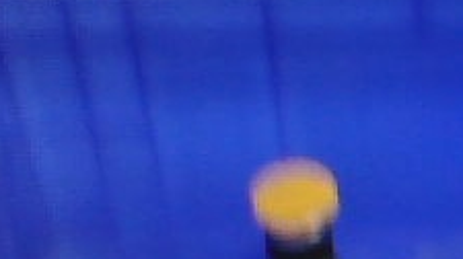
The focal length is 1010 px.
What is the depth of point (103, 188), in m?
0.518
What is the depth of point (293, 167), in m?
0.503
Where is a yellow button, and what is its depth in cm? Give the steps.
Pixel: (295, 192)
Edge pixels: (252, 200), (338, 200)
Apparent size = 338 - 252 = 86 px
Physical size ≈ 3.8 cm
Depth = focal length × physical size / apparent size = 1010 × 3.8 / 86 = 44.6 cm
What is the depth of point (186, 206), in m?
0.521
